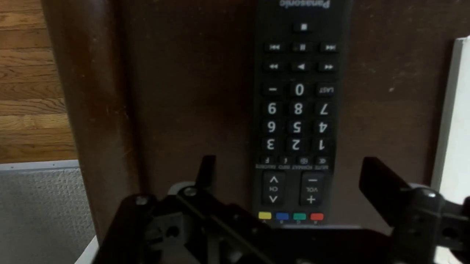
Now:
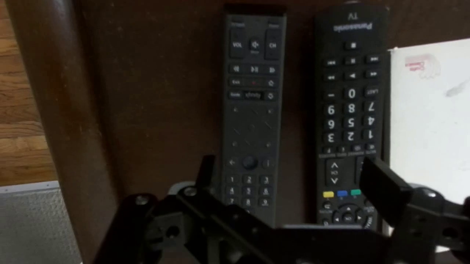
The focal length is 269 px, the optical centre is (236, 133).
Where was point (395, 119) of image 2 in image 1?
[455, 118]
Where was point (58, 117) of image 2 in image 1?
[83, 95]
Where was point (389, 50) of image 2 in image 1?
[460, 39]
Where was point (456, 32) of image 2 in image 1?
out of view
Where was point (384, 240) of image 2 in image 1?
on the gripper
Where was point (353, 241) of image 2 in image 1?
on the gripper
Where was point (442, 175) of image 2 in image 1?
out of view
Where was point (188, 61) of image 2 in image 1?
[230, 41]
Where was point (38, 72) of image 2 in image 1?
[64, 43]
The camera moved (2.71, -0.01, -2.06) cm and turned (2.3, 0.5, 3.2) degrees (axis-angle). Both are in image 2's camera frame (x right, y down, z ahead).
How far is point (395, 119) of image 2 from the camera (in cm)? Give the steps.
Match in image 1: (455, 118)
Lens distortion: small
With the camera's turn undone = (455, 118) rotated by (-2.3, -0.5, -3.2) degrees = (450, 117)
Parallax in x = 450 - 395 = 55 px
Pixels from centre = 450 - 236 = 214 px
Depth = (focal length * move right - pixels from centre * move ahead) / parallax = (269 * 2.71 - 214 * (-2.06)) / 55 = (728.99 - (-440.84)) / 55 = 1169.83 / 55 = 21.3 cm
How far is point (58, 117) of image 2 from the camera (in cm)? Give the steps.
Match in image 1: (83, 95)
Lens distortion: small
With the camera's turn undone = (83, 95) rotated by (-2.3, -0.5, -3.2) degrees = (79, 114)
Parallax in x = 79 - 58 = 21 px
Pixels from centre = 79 - 236 = -157 px
Depth = (focal length * move right - pixels from centre * move ahead) / parallax = (269 * 2.71 - (-157) * (-2.06)) / 21 = (728.99 - 323.42) / 21 = 405.57 / 21 = 19.3 cm
